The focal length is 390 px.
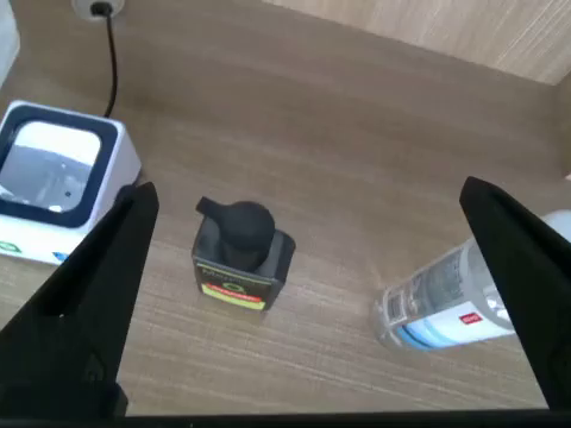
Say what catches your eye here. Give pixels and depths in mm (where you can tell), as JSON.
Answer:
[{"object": "pump bottle", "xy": [240, 256], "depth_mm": 236}, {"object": "clear bottle", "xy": [445, 309]}, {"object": "scanner", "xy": [46, 178], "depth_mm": 291}]

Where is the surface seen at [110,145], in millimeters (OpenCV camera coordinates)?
(-141, -55, 306)

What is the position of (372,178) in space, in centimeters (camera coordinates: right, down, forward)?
(9.3, -3.8, 41.4)

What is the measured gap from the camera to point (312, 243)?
0.371 m

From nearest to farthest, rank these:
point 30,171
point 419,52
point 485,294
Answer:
1. point 485,294
2. point 30,171
3. point 419,52

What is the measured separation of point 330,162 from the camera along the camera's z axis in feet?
1.356

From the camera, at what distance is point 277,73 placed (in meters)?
0.453

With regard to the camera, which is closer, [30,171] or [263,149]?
[30,171]

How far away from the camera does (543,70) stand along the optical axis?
49.4cm

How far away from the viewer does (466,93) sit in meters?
0.489

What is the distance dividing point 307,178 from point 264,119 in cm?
8.4

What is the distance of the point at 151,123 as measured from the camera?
1.301 feet

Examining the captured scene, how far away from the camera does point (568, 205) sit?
447mm

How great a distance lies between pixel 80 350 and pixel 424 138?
0.441m

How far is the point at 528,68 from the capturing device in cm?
49.5

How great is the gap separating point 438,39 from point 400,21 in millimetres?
55

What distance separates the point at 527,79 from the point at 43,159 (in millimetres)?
567
